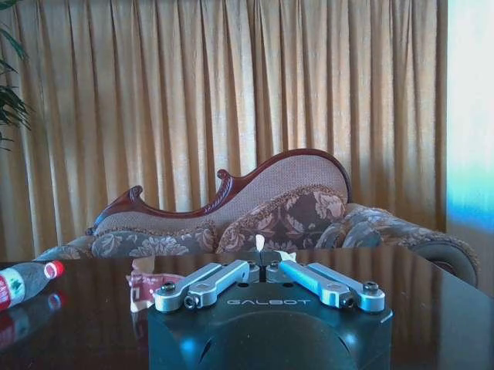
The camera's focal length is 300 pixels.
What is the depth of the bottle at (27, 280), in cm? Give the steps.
Actual size ≈ 6.2 cm
Opposite edges: (21, 264), (34, 295)
Size in the image = √((34 - 21)² + (295 - 264)²) = 34 px
Depth = focal length × actual size / size in the image = 300 × 6.2 / 34 = 54.7 cm
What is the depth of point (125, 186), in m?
2.473
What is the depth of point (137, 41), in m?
2.358
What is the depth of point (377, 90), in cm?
242.9
